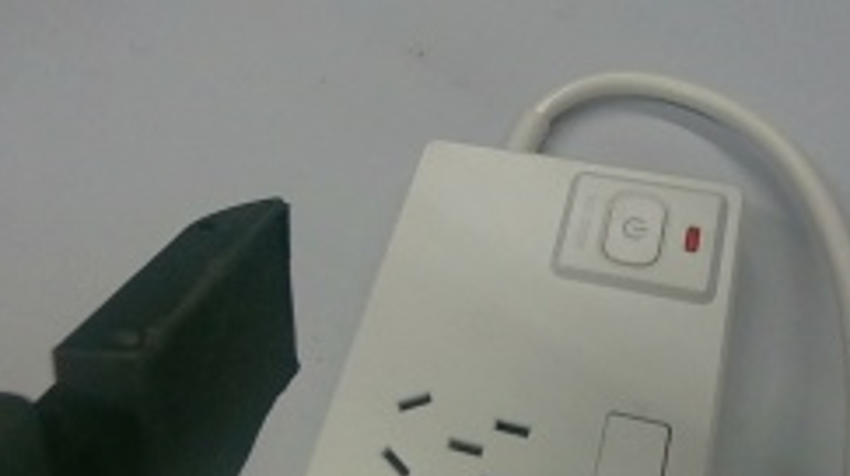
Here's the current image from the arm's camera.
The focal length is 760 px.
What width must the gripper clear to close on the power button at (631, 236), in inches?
The width of the power button at (631, 236) is 0.5 in.
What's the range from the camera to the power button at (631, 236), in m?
The power button at (631, 236) has a depth from the camera of 0.180 m.
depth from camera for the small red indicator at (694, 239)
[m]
Relative to the camera, the small red indicator at (694, 239) sits at a depth of 0.178 m.
